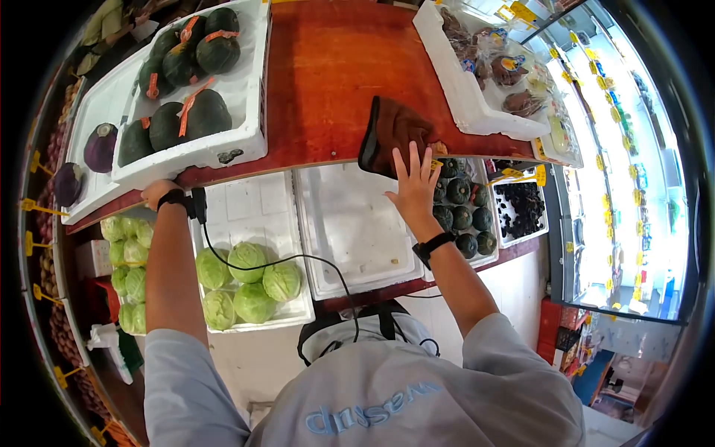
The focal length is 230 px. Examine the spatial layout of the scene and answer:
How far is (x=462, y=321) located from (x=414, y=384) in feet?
0.570

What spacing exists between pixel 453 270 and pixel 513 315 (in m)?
2.049

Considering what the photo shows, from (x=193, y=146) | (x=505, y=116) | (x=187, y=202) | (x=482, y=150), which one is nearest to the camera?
(x=193, y=146)

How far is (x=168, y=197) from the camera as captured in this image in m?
0.298

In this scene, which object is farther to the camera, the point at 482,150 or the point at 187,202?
the point at 482,150

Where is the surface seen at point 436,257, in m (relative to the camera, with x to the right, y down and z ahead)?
(0.138, 0.051, 0.429)

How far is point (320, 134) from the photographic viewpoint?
426mm

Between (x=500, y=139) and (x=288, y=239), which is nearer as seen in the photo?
(x=500, y=139)

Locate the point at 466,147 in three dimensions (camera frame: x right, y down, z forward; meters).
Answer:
(0.255, -0.213, 0.515)

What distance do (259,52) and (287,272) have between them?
2.002 feet

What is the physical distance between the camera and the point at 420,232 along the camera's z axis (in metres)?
0.459

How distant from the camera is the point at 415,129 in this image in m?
0.446

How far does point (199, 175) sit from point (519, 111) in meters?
0.822

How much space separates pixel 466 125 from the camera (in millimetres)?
470

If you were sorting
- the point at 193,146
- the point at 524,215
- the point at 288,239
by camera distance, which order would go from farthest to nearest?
the point at 524,215, the point at 288,239, the point at 193,146

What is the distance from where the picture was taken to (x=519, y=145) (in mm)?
574

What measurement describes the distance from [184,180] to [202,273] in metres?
0.386

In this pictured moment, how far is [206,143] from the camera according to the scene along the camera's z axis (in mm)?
275

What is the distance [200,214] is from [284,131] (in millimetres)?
228

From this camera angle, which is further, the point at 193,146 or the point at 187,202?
the point at 187,202

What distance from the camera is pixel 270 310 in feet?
2.274

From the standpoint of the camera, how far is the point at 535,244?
1200mm

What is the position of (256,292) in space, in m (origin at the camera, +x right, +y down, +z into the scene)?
(-0.358, 0.201, 0.670)
